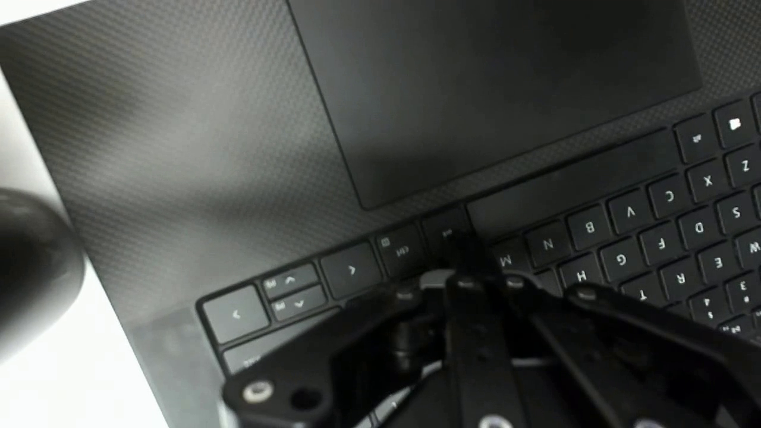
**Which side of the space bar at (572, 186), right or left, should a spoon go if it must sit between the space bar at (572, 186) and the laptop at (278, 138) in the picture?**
Left.

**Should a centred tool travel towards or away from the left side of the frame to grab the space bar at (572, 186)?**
Away from.

